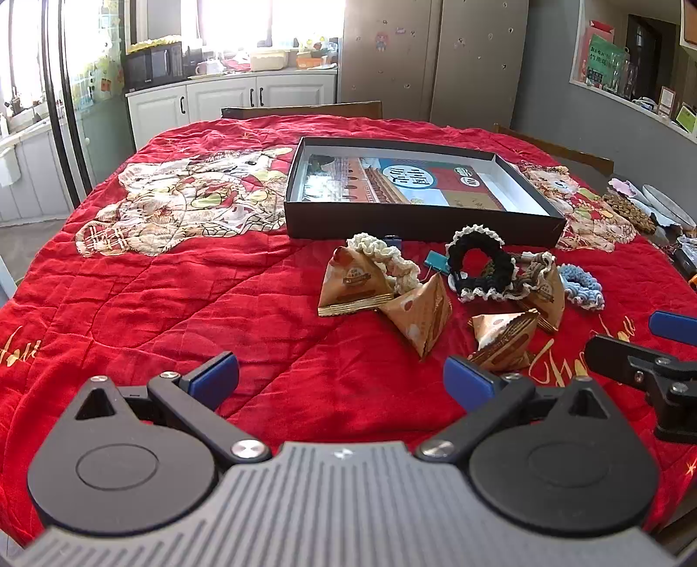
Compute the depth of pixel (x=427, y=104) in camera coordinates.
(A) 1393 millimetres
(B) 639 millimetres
A

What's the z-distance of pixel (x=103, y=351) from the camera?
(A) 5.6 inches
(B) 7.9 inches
B

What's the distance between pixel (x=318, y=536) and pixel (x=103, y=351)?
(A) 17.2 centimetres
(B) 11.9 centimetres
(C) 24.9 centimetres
C

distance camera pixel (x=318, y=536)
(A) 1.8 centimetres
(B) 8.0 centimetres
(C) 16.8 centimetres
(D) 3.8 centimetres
D

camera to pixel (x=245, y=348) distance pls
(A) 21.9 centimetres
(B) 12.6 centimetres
A

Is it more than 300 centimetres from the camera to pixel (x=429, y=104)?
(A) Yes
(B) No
B

